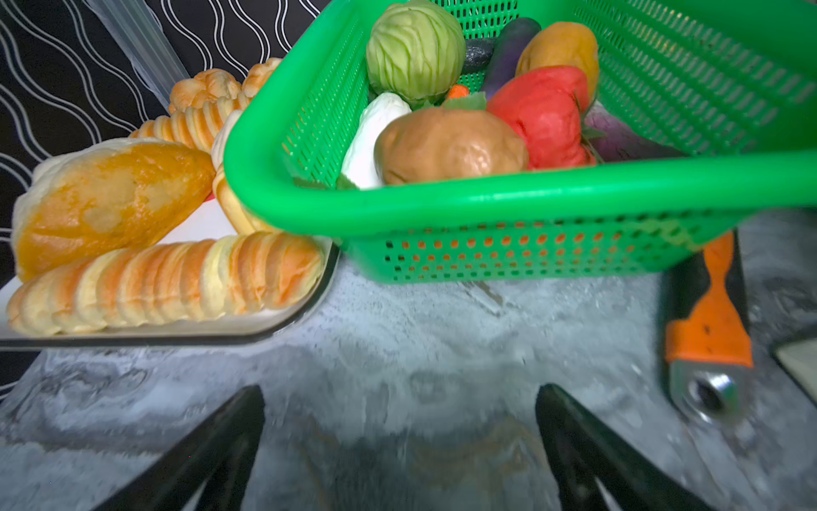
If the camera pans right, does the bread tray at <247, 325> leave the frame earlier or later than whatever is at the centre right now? Earlier
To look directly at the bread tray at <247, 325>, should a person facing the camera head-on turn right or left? Right
